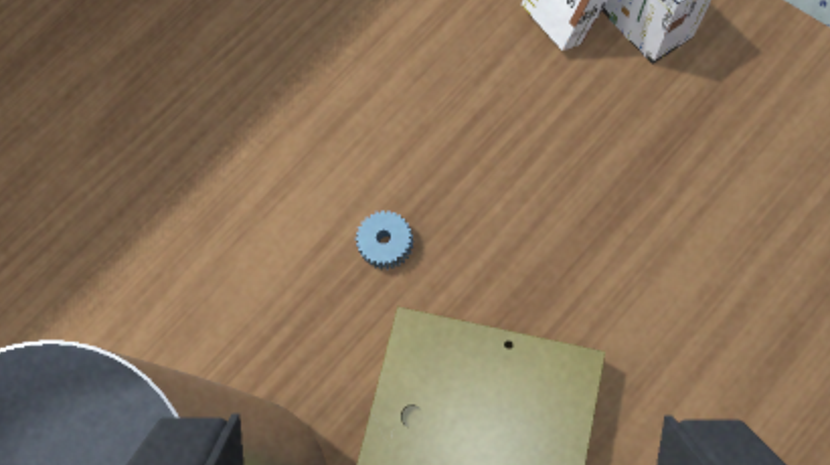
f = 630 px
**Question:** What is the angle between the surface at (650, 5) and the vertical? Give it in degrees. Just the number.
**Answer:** 0

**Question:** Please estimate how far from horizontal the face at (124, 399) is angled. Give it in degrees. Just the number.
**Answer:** 89

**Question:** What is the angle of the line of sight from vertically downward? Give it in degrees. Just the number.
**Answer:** 21

